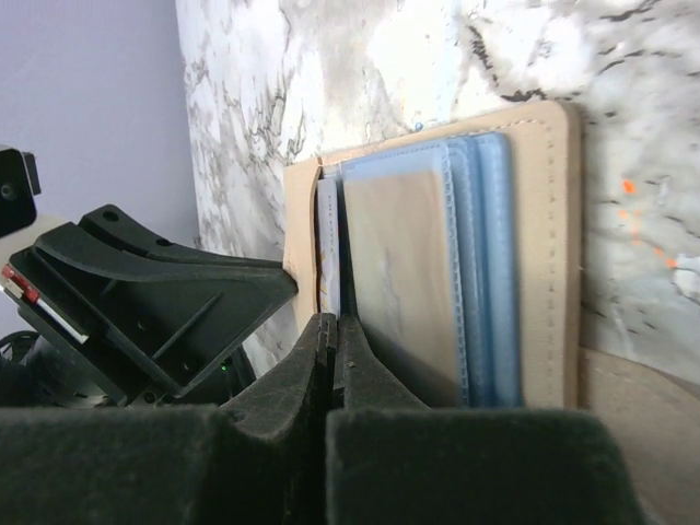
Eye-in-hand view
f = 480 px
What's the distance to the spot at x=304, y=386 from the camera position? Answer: 0.088 m
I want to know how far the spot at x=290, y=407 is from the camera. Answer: 0.077 m
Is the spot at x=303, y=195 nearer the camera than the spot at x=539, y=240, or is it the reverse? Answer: the spot at x=539, y=240
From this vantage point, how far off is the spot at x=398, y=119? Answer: 0.124 m
